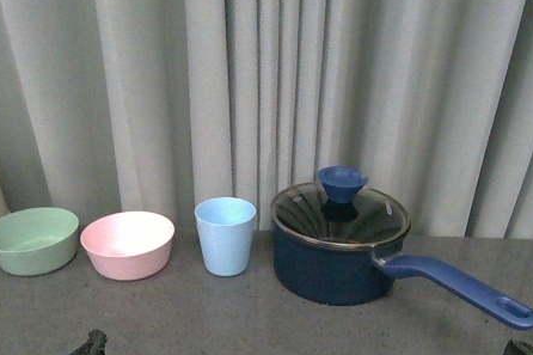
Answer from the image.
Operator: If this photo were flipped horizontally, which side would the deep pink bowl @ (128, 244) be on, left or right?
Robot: right
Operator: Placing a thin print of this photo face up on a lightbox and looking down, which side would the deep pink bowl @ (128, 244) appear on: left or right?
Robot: left
